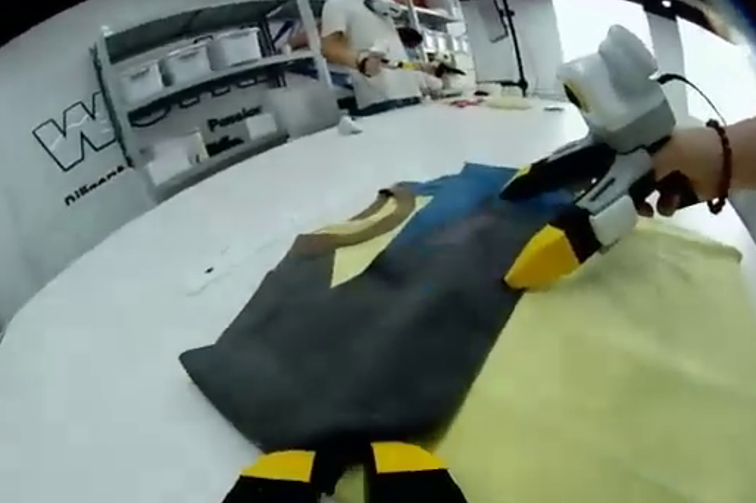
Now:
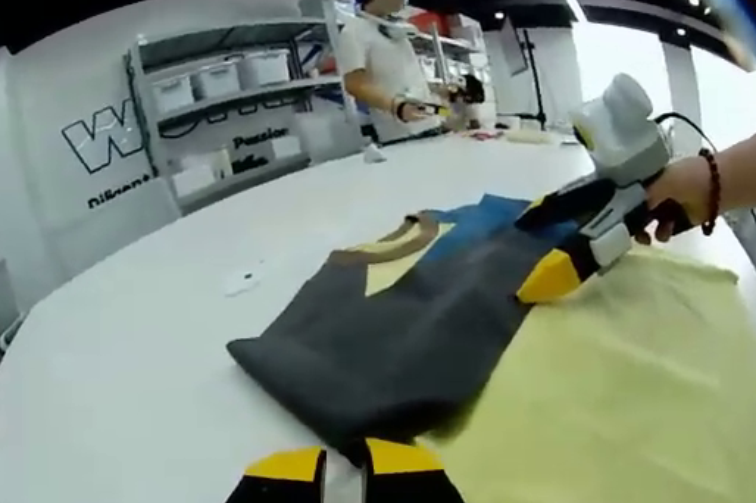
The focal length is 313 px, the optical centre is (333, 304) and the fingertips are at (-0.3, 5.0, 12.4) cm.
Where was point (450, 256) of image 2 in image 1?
[429, 235]
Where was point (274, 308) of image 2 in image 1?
[232, 308]
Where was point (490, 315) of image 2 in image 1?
[475, 306]
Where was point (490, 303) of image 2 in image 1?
[475, 290]
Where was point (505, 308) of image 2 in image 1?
[492, 295]
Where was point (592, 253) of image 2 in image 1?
[592, 230]
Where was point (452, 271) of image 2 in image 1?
[431, 252]
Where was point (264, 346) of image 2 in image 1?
[219, 355]
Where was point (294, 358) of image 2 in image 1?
[252, 368]
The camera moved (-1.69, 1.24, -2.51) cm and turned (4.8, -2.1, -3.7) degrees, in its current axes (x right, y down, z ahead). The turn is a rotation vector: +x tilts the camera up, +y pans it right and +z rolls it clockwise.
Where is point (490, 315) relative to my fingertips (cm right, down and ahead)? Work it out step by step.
In image 1: (475, 306)
Lens distortion: small
With the camera's turn undone = (475, 306) rotated by (-4.8, 2.1, 3.7) degrees = (489, 342)
Shift in y = 342 - 315 = 27 px
Pixels from centre = 342 - 304 = 38 px
Depth = (focal length * move down - pixels from centre * move ahead) / shift = (313 * 1.24 - 38 * (-2.51)) / 27 = (388.12 - (-95.38)) / 27 = 483.5 / 27 = 17.9 cm
Right of the camera ~ 9.9 cm
Down from the camera ~ 0.7 cm
Offset = (right, down, depth) - fingertips = (9.9, 0.7, 17.9) - (-0.3, 5.0, 12.4) = (10.2, -4.3, 5.5) cm
Between the fingers? no
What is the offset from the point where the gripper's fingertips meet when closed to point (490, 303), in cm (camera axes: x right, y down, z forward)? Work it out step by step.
In image 1: (475, 290)
Lens distortion: small
With the camera's turn undone = (475, 290) rotated by (-4.8, 2.1, 3.7) degrees = (489, 326)
Shift in y = 326 - 303 = 23 px
Pixels from centre = 326 - 304 = 22 px
Depth = (focal length * move down - pixels from centre * move ahead) / shift = (313 * 1.24 - 22 * (-2.51)) / 23 = (388.12 - (-55.22)) / 23 = 443.34 / 23 = 19.3 cm
Right of the camera ~ 10.7 cm
Down from the camera ~ 0.0 cm
Offset = (right, down, depth) - fingertips = (10.7, 0.0, 19.3) - (-0.3, 5.0, 12.4) = (11.0, -5.0, 6.9) cm
Between the fingers? no
